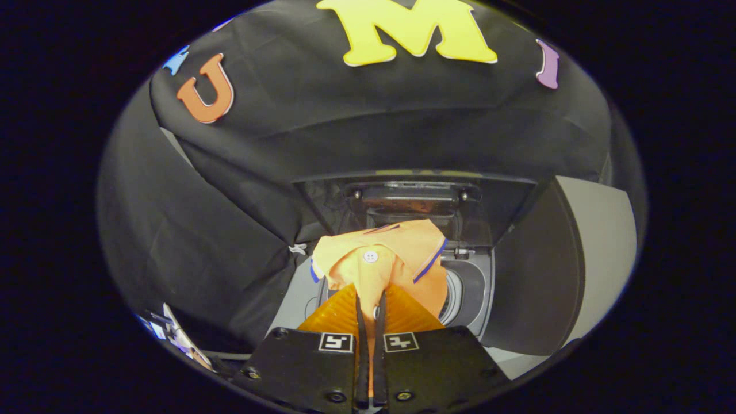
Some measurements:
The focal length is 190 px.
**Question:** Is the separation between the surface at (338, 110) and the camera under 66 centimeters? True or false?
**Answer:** true

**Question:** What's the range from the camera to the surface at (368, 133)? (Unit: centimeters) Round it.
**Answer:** It's 50 centimeters away.

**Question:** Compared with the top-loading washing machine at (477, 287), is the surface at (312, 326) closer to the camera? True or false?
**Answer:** true

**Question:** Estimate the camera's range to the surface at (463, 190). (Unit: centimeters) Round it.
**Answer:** The surface at (463, 190) sits about 23 centimeters away.

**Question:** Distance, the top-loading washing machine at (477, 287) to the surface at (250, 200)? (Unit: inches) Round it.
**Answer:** Straight line: 39 inches.

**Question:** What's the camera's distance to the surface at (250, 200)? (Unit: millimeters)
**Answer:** Approximately 783 millimeters.

